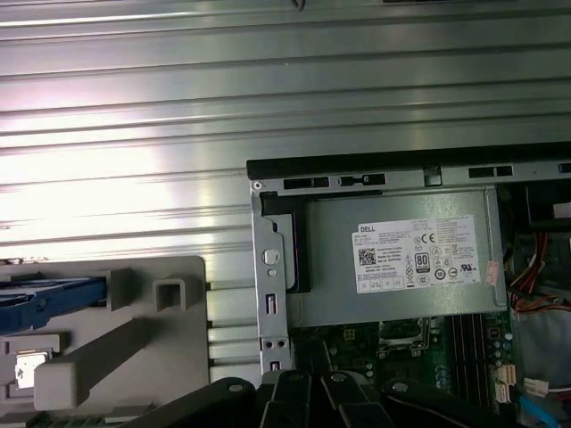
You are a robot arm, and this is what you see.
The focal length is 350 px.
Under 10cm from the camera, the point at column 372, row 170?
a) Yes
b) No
b
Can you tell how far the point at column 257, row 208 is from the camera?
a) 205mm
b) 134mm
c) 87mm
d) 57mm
a
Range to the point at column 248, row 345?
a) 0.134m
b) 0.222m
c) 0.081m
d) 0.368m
d
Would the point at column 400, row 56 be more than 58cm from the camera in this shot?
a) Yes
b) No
b
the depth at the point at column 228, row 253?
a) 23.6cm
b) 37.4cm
b
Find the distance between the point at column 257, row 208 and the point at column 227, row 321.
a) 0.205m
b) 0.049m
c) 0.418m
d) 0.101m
a
